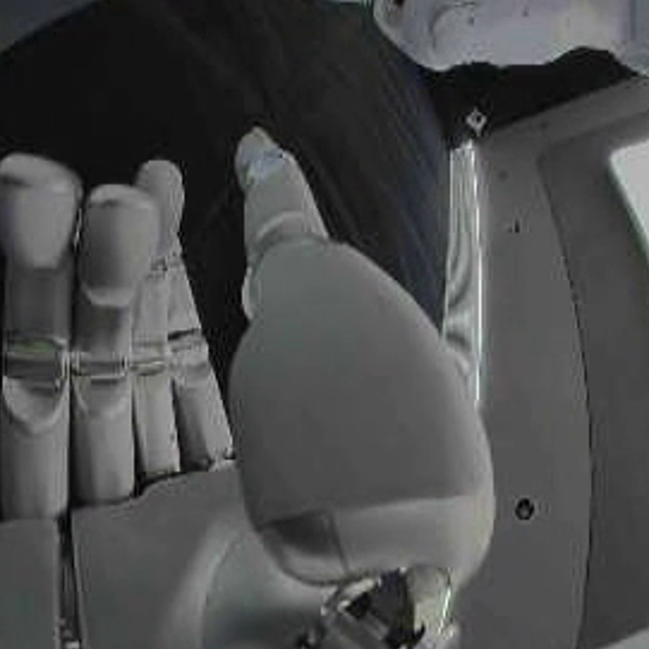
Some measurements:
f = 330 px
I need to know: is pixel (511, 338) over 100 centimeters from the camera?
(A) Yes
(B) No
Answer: (A)
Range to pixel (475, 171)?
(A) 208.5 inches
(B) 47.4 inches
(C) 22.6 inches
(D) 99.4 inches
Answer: (D)
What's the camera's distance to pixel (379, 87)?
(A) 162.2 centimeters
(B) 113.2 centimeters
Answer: (A)
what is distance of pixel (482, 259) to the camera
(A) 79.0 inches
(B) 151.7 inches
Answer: (A)
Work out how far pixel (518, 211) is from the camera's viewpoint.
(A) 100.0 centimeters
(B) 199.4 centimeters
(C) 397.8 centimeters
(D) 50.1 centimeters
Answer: (B)
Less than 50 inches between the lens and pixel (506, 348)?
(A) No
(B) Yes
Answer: (A)
